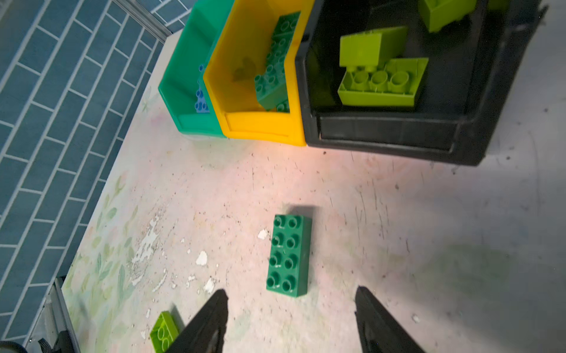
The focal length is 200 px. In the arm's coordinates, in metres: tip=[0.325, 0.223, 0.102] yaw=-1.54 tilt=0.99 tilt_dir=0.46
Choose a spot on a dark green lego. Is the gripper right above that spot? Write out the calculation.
Dark green lego: pixel (287, 274)
Going straight down, the gripper lands at: (343, 287)
Error right in the picture ~ -0.041 m
Error up in the picture ~ 0.009 m
Picture right, in the arm's axes = (cos(yaw), sin(yaw)) = (cos(-1.54), sin(-1.54)) = (0.031, -1.000)
Picture up, in the arm's axes = (-sin(yaw), cos(yaw)) = (1.000, 0.031)
Move = error right * picture right + error up * picture up = -0.041 * (0.031, -1.000) + 0.009 * (1.000, 0.031) = (0.008, 0.041) m
Goal = tip + move = (0.325, 0.223) + (0.008, 0.041) = (0.333, 0.264) m
Length of the move = sqrt(0.008**2 + 0.041**2) = 0.042 m
Lined up (within 0.02 m)? 0.042 >= 0.02, so no
